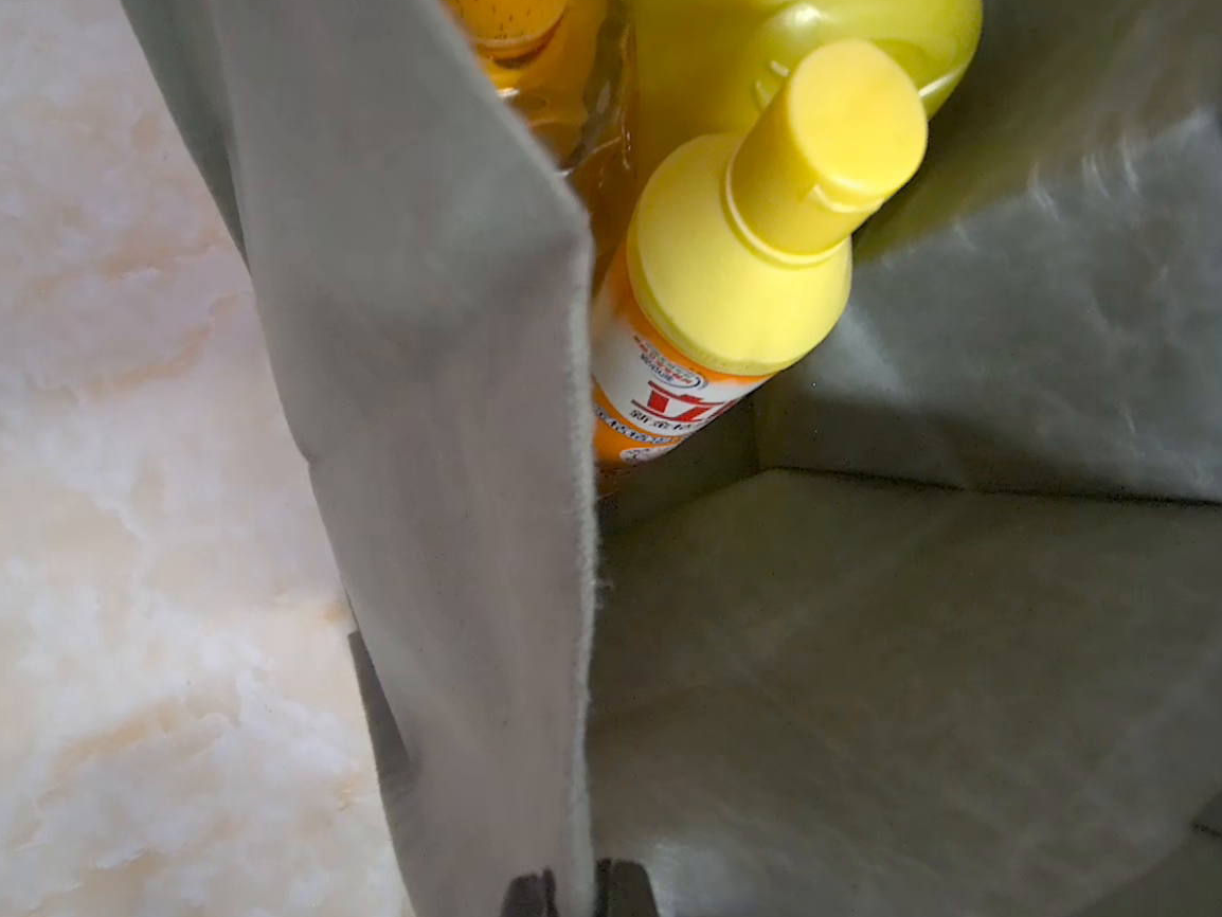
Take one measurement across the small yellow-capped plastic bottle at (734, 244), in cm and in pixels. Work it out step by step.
Physical span ≈ 5.0 cm
Endpoints: (670, 156), (811, 349)
Span in the image = √((811 − 670)² + (349 − 156)²) = 239 px
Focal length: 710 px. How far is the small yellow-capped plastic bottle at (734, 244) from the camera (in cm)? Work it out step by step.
Distance from the camera = focal length × physical span ÷ span in the image = 710 × 5.0 ÷ 239 = 14.9 cm
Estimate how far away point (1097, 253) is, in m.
0.160
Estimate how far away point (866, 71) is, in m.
0.124
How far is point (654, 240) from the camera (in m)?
0.155
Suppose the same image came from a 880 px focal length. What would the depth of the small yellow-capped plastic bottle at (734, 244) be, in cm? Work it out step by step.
Distance from the camera = focal length × physical span ÷ span in the image = 880 × 5.0 ÷ 239 = 18.4 cm
